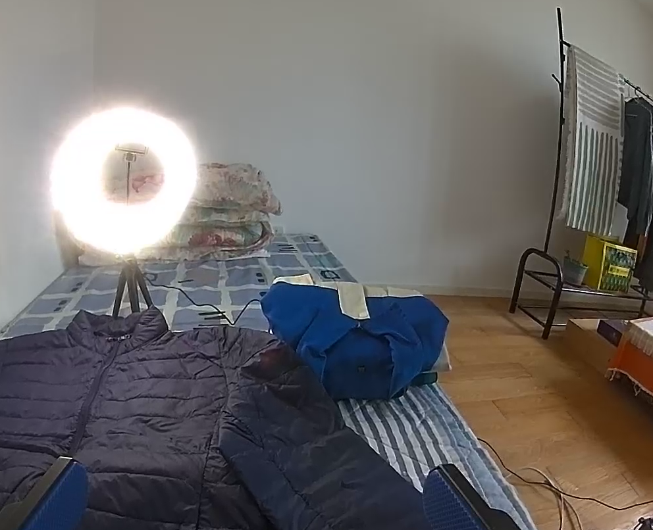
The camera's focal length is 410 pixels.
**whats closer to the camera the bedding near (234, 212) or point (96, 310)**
point (96, 310)

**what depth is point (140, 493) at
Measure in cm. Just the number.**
33.9

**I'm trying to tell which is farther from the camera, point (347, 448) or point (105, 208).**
point (105, 208)

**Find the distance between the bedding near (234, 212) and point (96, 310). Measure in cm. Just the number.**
59.3

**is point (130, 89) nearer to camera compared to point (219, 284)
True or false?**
False.

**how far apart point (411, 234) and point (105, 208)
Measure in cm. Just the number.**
159.6

